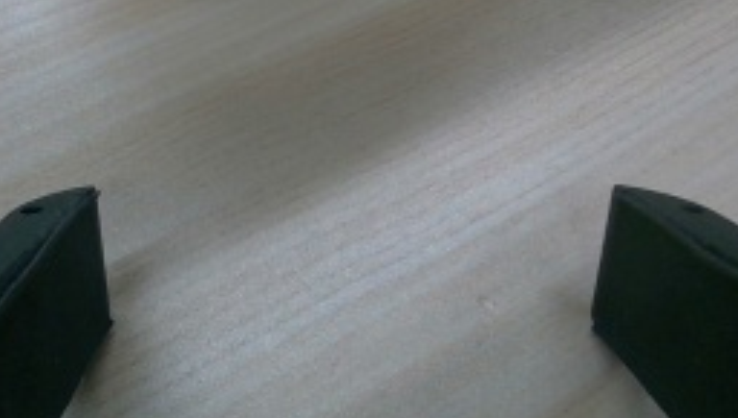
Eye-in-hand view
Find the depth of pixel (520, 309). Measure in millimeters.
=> It's roughly 110 mm from the lens.
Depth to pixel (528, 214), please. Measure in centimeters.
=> Estimated at 11.8 cm.
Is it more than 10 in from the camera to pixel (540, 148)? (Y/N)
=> N
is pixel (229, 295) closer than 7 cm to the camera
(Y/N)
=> N
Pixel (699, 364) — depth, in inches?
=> Close to 3.1 in.
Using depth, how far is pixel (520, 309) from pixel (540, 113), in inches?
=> 1.6 in or so.
